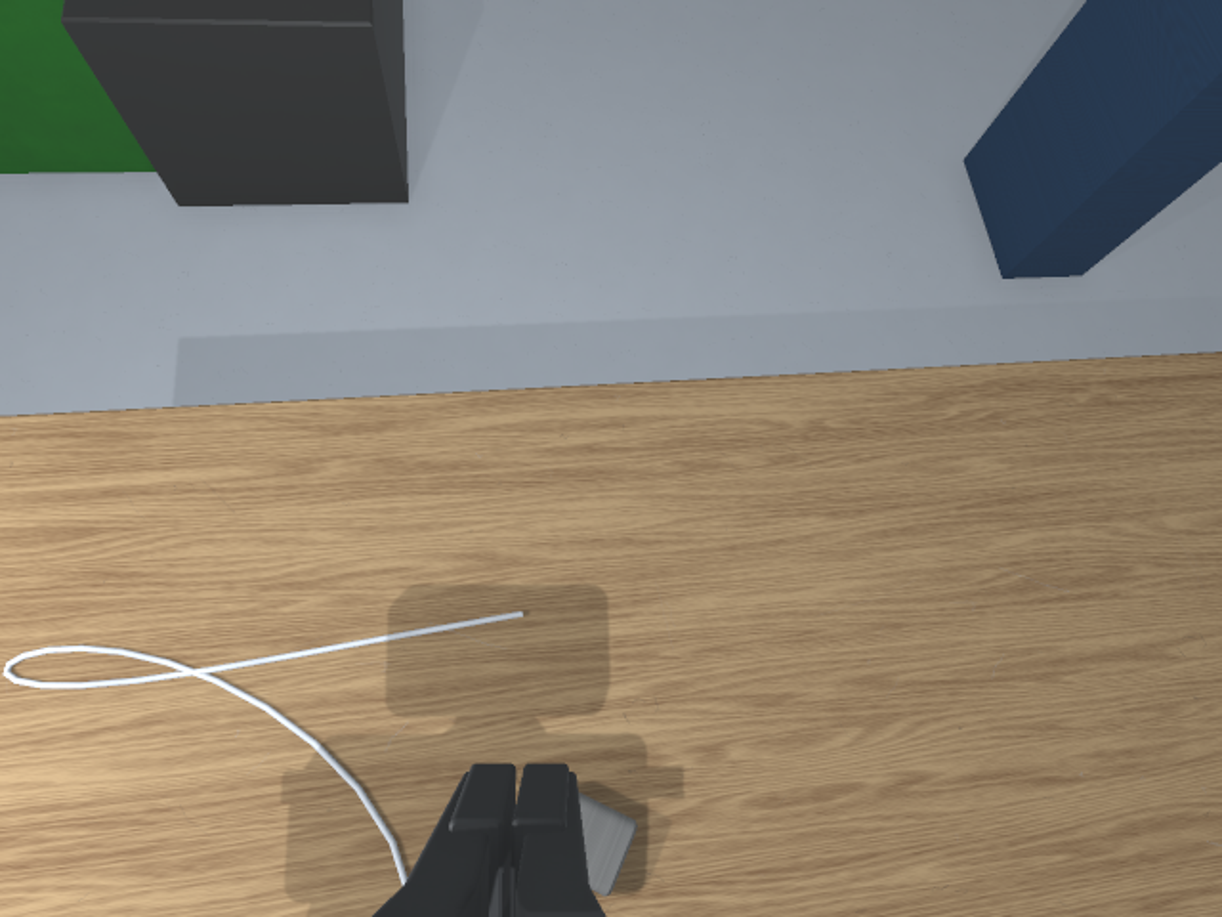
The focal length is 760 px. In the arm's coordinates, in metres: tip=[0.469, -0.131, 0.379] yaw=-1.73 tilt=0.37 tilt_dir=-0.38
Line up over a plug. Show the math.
Plug: pixel (604, 843)
Spot straight below the gripper: (517, 764)
Offset right in the image ≈ 0.045 m
Offset up in the image ≈ -0.036 m
Image right, in the arm's axes = (cos(yaw), sin(yaw)) = (cos(-1.73), sin(-1.73)) = (-0.159, -0.987)
Image up, in the arm's axes = (-sin(yaw), cos(yaw)) = (0.987, -0.159)
Move = offset right * image right + offset up * image up = 0.045 * (-0.159, -0.987) + (-0.036) * (0.987, -0.159) = (-0.043, -0.039) m
Target = tip + move = (0.469, -0.131) + (-0.043, -0.039) = (0.426, -0.170) m
Distance to move = sqrt((-0.043)^2 + (-0.039)^2) = 0.058 m
Lined up already (within 0.02 m)? 0.058 >= 0.02, so no
